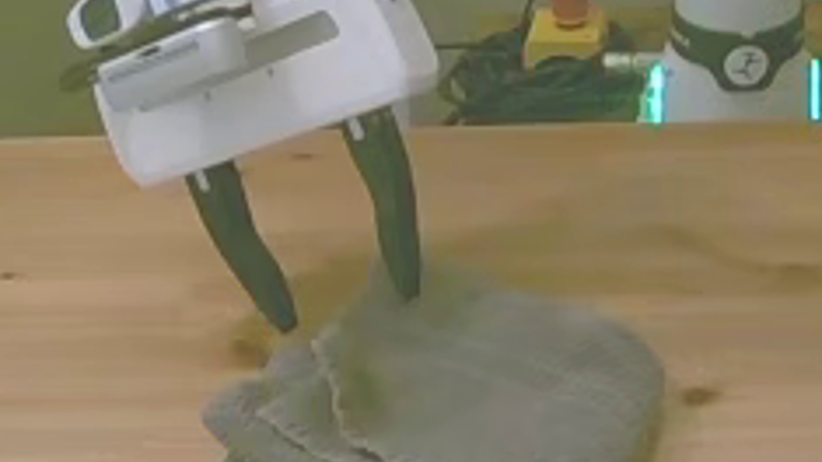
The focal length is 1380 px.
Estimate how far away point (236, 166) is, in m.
0.76
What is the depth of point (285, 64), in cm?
69.9
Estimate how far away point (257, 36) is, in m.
0.70
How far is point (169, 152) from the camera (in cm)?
74.9
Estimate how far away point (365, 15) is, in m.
0.67
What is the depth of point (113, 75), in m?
0.75
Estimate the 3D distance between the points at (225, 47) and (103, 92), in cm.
8.5
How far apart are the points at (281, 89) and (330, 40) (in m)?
0.04
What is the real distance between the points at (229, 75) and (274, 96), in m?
0.03
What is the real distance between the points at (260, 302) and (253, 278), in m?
0.01
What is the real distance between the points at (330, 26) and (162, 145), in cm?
13.3
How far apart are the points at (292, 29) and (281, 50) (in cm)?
1.2
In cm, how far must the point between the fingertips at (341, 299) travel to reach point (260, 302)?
4.7
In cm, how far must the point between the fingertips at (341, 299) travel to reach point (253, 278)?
5.1
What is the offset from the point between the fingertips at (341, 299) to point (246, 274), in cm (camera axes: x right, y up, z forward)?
-5.3, 1.3, 0.9
